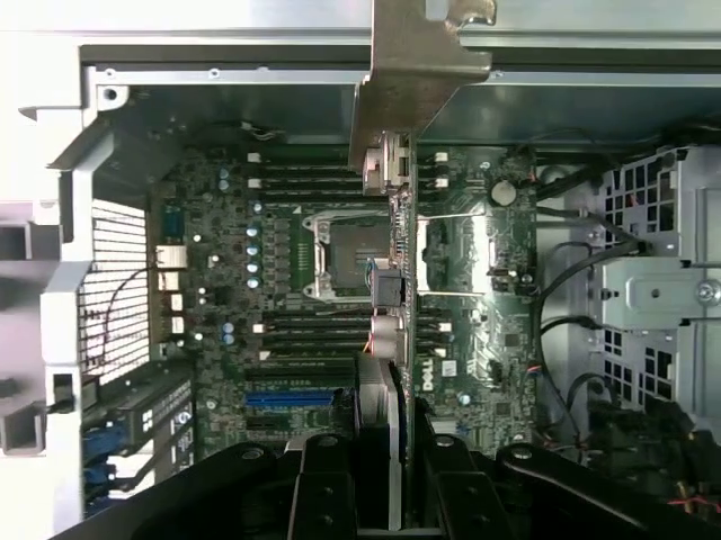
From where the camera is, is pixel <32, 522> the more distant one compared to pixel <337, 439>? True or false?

true

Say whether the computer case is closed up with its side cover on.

No, the case is open and its insides are showing.

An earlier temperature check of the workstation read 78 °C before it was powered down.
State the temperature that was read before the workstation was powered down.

The temperature reading was 78 °C.

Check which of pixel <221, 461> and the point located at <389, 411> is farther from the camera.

the point located at <389, 411>

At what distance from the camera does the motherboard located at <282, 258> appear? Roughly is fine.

about 360 mm

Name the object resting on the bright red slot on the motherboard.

The brightly coloured slot on the motherboard is blue, not red, and nothing is resting on it.

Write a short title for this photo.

Gripper holding a card over an open computer

